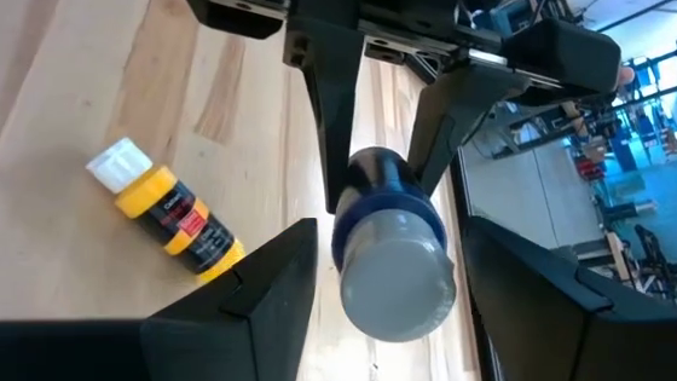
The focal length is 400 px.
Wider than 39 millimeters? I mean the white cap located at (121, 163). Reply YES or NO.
NO
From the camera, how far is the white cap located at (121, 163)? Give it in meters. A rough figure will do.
That's 0.22 meters.
